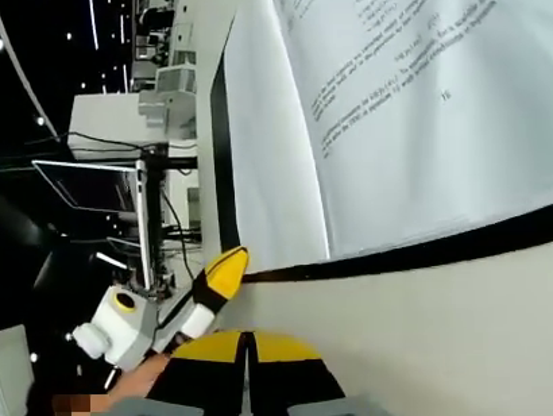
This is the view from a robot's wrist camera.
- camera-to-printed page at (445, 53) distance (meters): 0.08
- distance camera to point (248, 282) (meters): 0.32
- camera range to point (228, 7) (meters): 0.40
